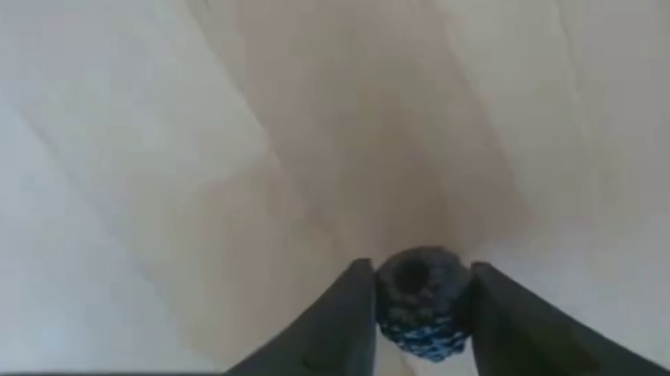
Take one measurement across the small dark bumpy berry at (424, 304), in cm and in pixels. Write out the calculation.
Physical size ≈ 2.7 cm
Endpoints: (424, 247), (424, 358)
Size in the image = 358 − 247 = 111 px
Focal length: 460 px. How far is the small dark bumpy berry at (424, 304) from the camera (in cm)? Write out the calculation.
Distance = focal length × physical size / size in the image = 460 × 2.7 / 111 = 11.2 cm
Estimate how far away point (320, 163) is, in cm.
12.4
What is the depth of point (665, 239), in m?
0.13
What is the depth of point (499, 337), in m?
0.08
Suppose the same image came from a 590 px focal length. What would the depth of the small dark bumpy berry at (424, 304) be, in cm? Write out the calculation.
Distance = focal length × physical size / size in the image = 590 × 2.7 / 111 = 14.4 cm
